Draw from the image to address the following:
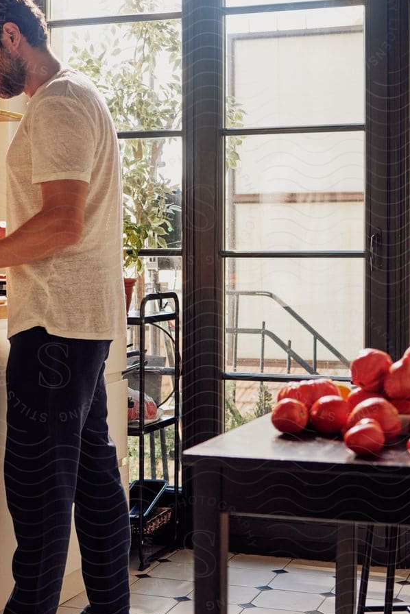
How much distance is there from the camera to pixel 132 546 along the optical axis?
12.7 ft

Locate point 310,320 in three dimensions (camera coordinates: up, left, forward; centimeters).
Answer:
(-4, -36, 378)

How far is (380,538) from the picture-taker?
3.69 m

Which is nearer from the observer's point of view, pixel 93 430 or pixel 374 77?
pixel 93 430

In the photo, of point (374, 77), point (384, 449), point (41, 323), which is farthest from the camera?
point (374, 77)

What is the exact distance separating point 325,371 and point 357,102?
0.91 m

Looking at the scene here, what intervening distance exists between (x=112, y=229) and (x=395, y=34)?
1.47 m

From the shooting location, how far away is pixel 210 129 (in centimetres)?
382

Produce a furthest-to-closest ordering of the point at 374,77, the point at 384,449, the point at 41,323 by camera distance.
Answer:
the point at 374,77 > the point at 41,323 > the point at 384,449

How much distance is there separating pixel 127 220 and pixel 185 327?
1.38 ft

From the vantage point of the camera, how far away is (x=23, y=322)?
255 cm

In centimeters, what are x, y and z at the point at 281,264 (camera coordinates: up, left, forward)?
(14, -26, 379)

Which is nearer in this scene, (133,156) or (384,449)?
(384,449)

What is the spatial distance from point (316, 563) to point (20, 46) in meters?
2.02

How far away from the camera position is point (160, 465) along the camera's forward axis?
159 inches

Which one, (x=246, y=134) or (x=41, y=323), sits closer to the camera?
(x=41, y=323)

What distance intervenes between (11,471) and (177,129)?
1.67 m

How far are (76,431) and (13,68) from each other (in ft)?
2.91

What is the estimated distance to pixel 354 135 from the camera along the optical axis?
3.71 meters

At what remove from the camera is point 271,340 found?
12.5 ft

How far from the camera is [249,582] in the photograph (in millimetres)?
3486

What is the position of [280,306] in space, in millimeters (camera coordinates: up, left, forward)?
(2, -257, 3798)

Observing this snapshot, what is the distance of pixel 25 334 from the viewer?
2.56 m
